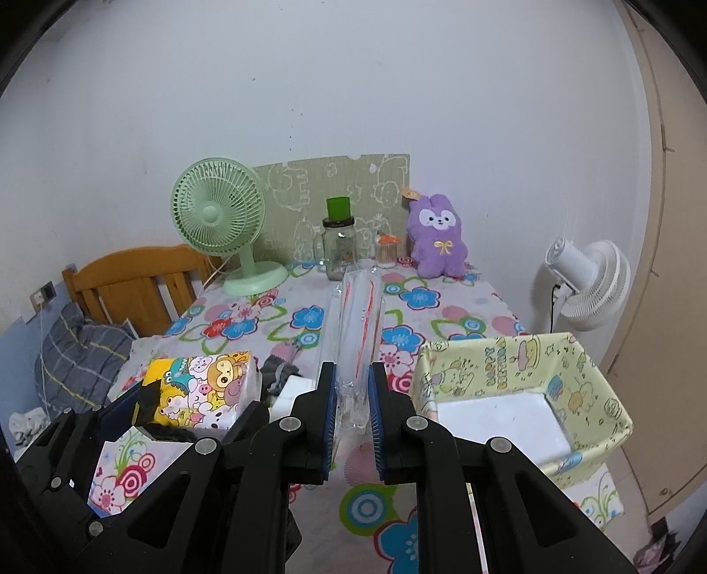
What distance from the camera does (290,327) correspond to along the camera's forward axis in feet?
1.579

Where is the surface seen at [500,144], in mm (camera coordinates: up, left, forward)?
(433, -407, 570)

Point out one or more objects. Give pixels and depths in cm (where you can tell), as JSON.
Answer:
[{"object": "white fan", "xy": [587, 282]}, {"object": "purple plush", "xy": [437, 238], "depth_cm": 59.0}, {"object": "clear plastic packet", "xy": [355, 335]}, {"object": "green fan", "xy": [218, 218], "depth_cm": 47.1}, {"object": "dark crumpled cloth", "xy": [279, 368], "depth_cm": 33.1}, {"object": "yellow patterned box", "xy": [508, 358], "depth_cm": 25.9}]

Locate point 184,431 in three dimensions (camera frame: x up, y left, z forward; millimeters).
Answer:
(-64, 83, 107)

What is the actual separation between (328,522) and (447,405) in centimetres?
18.6

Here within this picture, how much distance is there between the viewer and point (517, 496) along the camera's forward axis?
4.3cm

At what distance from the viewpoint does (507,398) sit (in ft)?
0.934

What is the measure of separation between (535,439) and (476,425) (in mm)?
78

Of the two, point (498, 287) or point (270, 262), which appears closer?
point (270, 262)

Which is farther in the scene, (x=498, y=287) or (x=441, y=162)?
(x=498, y=287)

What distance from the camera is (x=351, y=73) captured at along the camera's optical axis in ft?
1.645

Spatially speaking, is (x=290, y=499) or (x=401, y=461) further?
(x=290, y=499)

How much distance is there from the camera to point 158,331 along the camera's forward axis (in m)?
0.865

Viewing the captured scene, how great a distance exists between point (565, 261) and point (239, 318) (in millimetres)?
809

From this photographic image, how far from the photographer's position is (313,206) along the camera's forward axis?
2.254ft

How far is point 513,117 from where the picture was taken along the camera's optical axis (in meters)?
0.523

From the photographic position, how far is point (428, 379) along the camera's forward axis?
0.220m

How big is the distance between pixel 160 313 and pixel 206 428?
96.5cm
